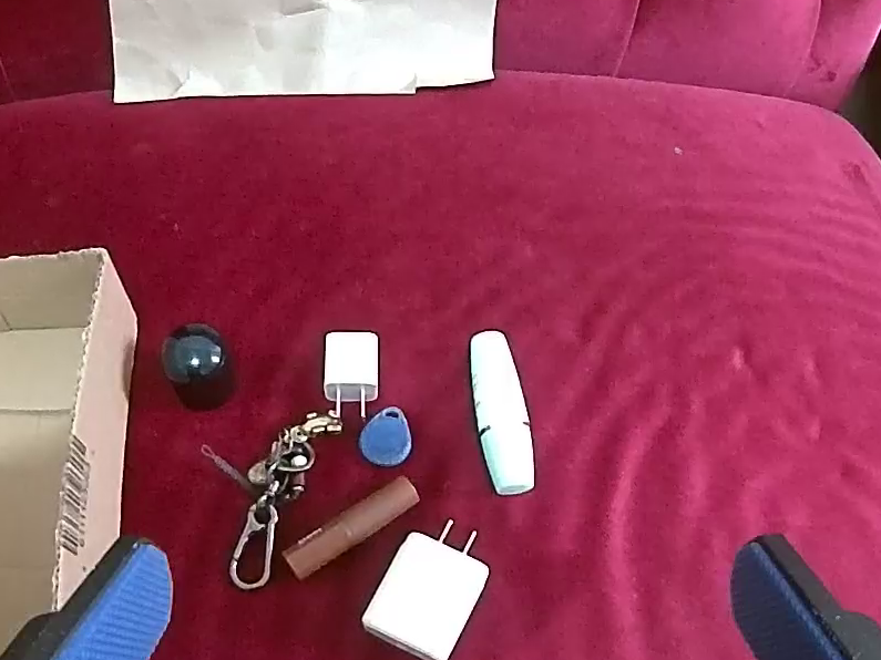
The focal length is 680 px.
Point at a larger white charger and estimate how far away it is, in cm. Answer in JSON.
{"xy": [426, 596], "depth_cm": 29.0}
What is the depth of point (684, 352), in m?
0.40
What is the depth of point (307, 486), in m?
0.34
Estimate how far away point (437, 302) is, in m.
0.40
